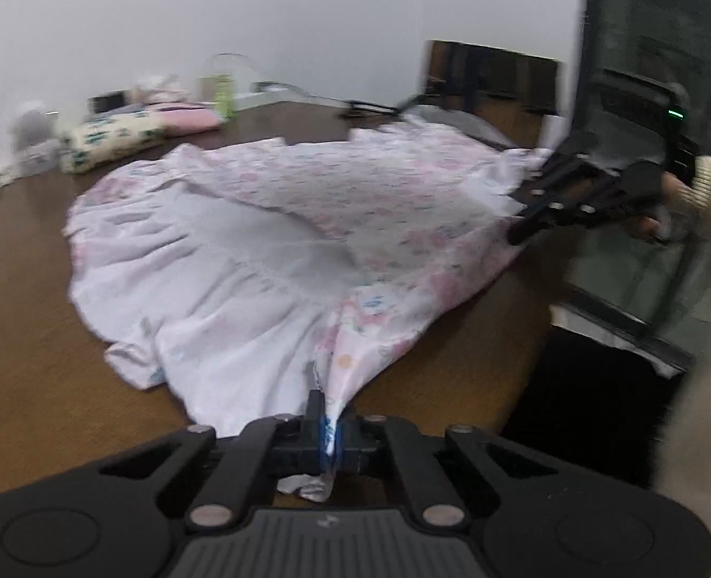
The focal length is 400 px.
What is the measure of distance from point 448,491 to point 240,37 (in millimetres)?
984

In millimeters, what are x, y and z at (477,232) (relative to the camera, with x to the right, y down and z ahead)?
(90, -42, 280)

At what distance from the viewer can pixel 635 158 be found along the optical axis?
255 mm

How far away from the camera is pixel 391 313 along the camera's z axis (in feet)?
0.64

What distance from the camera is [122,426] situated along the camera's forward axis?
144mm

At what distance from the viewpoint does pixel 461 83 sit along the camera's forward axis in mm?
985

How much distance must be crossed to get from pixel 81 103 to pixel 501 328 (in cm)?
78.5

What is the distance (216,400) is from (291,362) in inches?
1.51

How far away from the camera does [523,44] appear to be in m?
1.08

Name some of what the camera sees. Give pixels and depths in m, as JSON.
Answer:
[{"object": "floral garment", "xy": [329, 220], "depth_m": 0.300}]

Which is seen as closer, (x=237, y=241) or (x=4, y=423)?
(x=4, y=423)

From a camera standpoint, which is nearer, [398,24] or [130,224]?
[130,224]

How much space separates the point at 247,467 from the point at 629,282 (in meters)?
1.82

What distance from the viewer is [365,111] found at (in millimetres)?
706

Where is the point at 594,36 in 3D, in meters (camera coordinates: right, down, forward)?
(0.800, -0.837, 0.922)

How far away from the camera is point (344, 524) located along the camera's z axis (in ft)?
0.19

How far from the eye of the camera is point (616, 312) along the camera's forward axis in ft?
4.59
